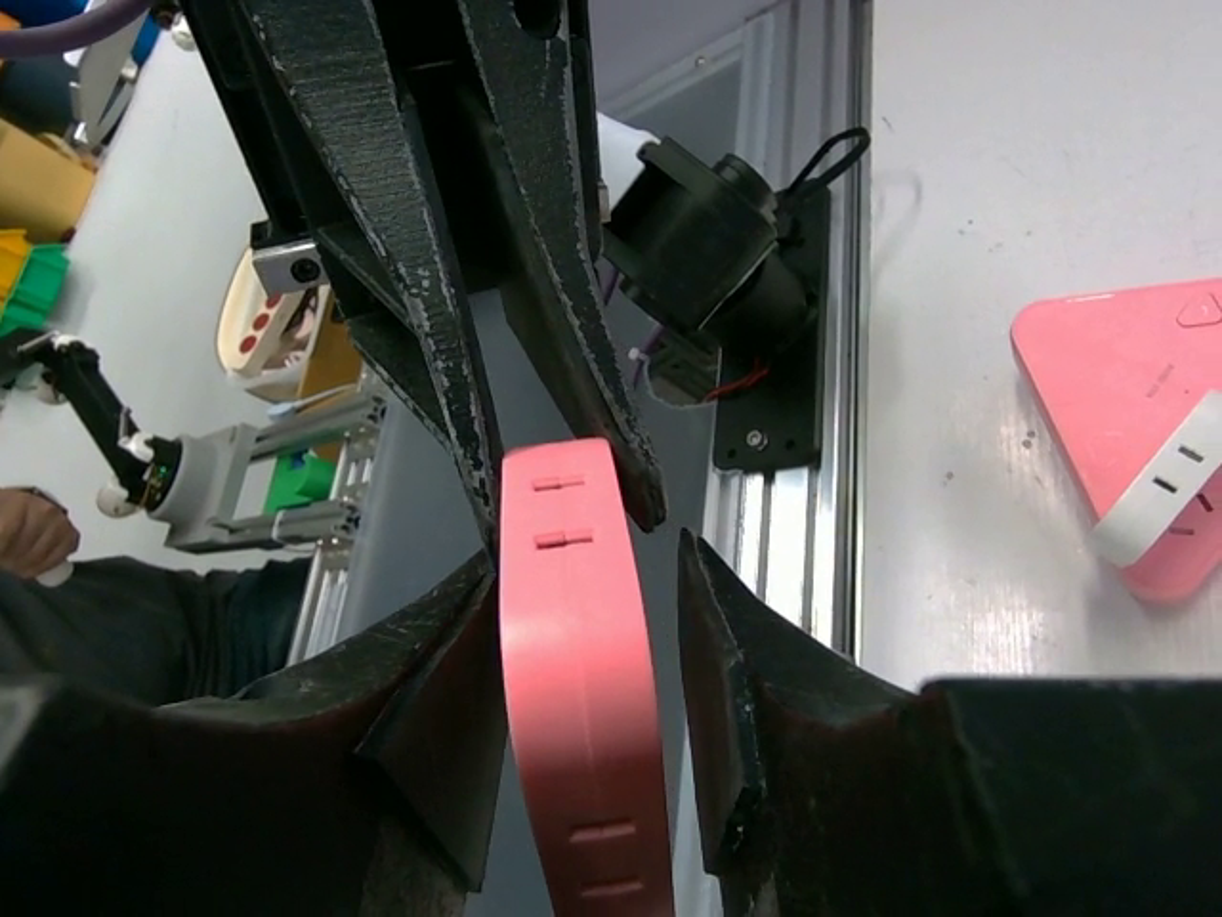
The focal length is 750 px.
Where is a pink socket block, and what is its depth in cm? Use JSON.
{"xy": [575, 639], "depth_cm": 8.9}
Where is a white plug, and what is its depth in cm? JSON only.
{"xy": [1186, 463], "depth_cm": 24.5}
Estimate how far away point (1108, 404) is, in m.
0.309
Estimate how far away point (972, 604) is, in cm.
35.8
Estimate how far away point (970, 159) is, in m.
0.440
